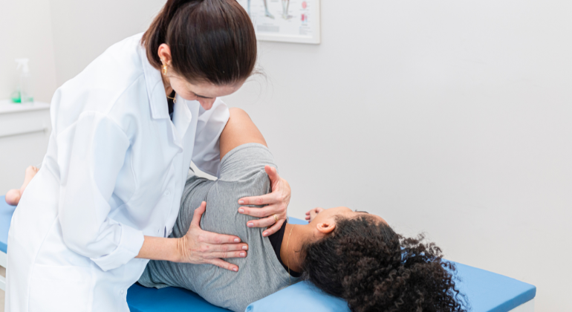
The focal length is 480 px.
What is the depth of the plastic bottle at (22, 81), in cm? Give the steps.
Edge pixels: (22, 58), (22, 103)
Physical span ≈ 28.5 cm
Span in pixels = 103 - 58 = 45 px
Depth = focal length × physical span / span in pixels = 480 × 28.5 / 45 = 304.0 cm
